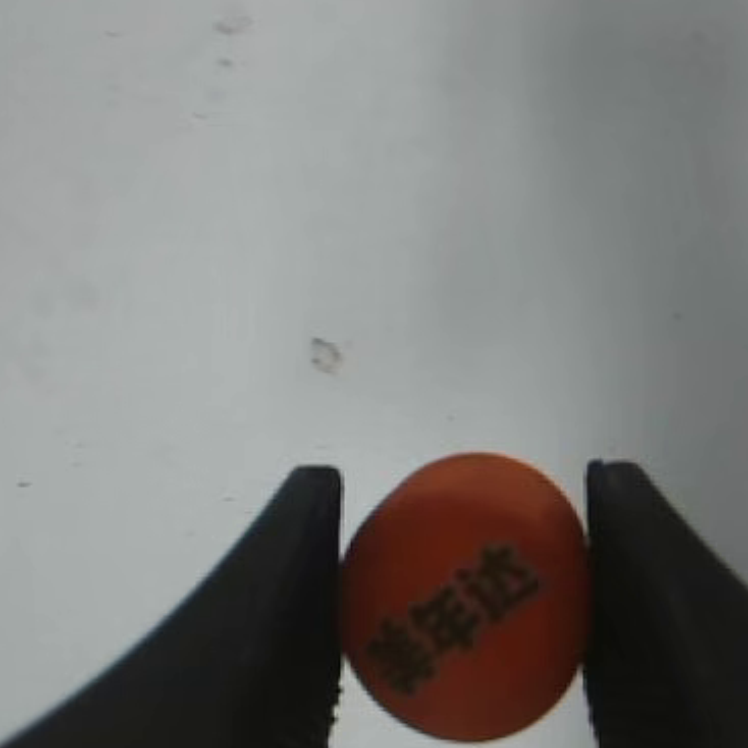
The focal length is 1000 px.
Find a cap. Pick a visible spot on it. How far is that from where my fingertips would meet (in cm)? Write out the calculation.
Where the fingertips would meet: pixel (468, 545), depth ≈ 12.1 cm
Cap: pixel (463, 592), depth ≈ 10.5 cm
Forward = object depth − fingertip depth = 10.5 − 12.1 = -1.6 cm
Right of the fingertips ≈ 0.0 cm
Down from the fingertips ≈ 0.1 cm
Total distance = √(forward² + right² + down²) = √((-1.6)² + 0.0² + 0.1²) = 1.6 cm
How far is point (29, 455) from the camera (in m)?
0.247
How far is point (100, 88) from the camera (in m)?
0.242
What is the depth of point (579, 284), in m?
0.238
